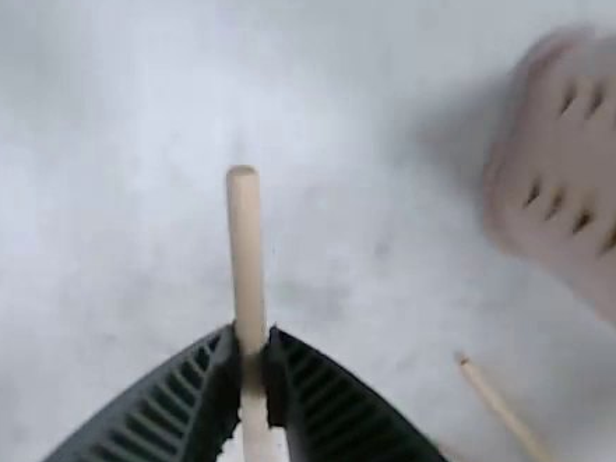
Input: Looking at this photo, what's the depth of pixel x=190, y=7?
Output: I'd estimate 6.9 in.
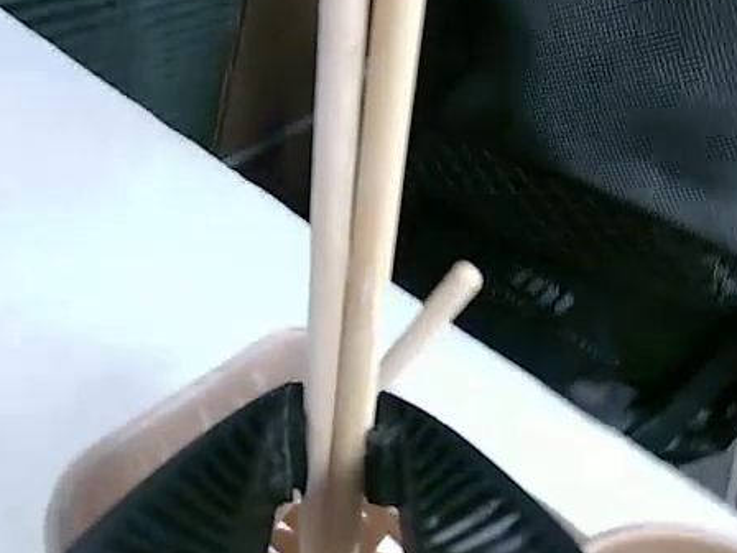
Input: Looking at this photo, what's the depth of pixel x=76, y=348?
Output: I'd estimate 13.4 in.
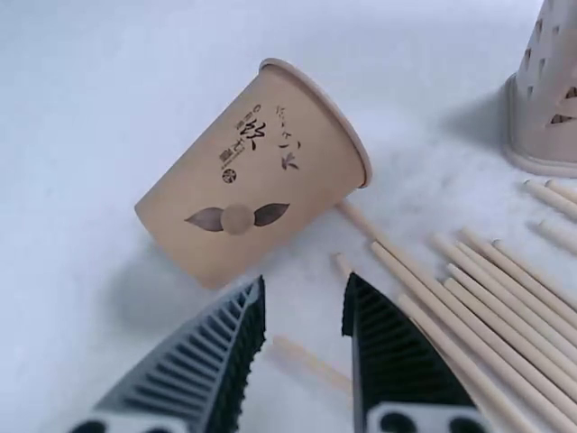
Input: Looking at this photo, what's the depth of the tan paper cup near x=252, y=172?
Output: I'd estimate 5.6 in.
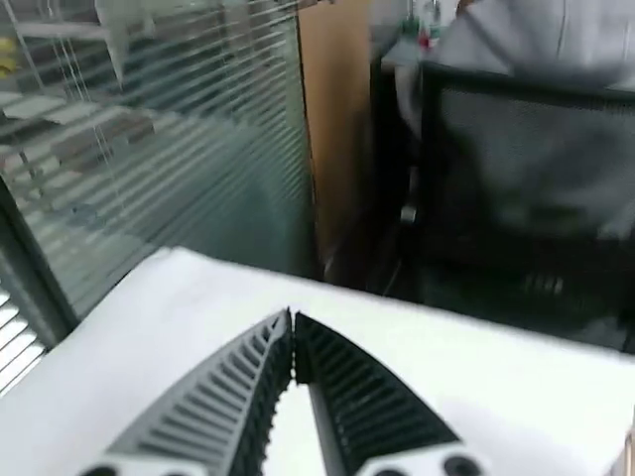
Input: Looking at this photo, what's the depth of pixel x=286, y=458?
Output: I'd estimate 16.0 in.
